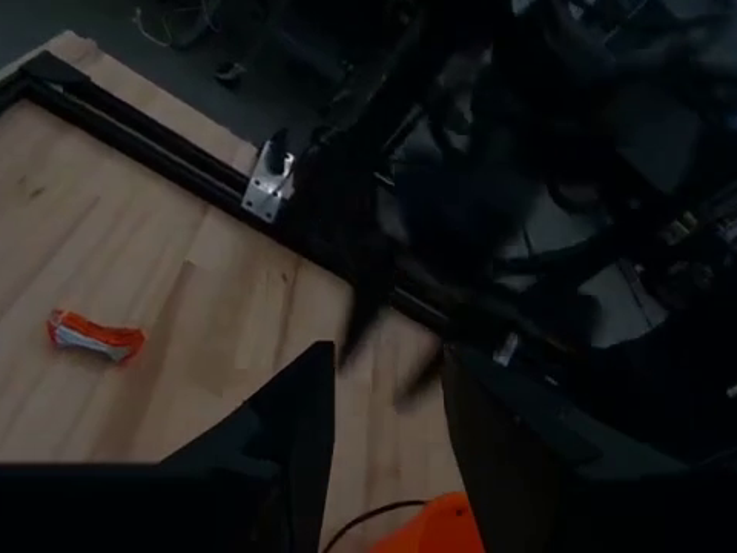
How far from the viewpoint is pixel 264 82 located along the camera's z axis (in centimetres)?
297.4

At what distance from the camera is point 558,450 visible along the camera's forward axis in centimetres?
6.2

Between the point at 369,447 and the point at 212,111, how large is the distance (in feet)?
7.335

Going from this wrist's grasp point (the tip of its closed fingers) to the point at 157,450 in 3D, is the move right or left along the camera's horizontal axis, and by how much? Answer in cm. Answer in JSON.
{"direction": "left", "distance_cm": 19.2}

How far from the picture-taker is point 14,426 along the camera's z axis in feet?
1.220

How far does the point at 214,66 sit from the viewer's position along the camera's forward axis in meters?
2.720

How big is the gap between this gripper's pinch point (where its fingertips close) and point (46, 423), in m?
0.397

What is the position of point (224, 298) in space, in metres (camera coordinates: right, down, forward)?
(-0.171, 0.027, 0.585)

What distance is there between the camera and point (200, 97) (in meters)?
2.435

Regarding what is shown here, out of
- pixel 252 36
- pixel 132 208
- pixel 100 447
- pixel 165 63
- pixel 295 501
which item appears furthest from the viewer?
pixel 252 36

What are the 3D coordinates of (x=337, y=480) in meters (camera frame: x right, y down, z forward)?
(-0.034, 0.218, 0.528)

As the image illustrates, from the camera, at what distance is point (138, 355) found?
473mm

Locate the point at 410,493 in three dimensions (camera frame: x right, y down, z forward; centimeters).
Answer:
(4.9, 25.5, 58.1)

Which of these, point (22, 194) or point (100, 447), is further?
point (22, 194)

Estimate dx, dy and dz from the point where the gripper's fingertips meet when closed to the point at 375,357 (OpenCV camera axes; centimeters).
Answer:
(0.3, 9.2, 58.1)

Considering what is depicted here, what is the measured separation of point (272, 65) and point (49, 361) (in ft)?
9.332

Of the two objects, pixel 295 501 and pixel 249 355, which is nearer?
pixel 295 501

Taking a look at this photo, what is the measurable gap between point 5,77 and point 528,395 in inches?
27.71

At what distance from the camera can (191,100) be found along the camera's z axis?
2.368 m

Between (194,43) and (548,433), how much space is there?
3129 mm

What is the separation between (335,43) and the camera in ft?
9.410

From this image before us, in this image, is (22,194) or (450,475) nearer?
(22,194)

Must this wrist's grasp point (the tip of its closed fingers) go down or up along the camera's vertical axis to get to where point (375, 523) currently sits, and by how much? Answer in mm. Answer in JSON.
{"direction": "down", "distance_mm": 241}

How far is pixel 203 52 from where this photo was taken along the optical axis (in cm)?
273.3

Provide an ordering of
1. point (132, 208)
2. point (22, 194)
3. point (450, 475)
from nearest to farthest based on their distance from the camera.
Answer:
point (22, 194), point (132, 208), point (450, 475)

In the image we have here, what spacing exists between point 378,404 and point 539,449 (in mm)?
592

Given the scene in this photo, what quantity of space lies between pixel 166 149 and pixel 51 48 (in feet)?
0.680
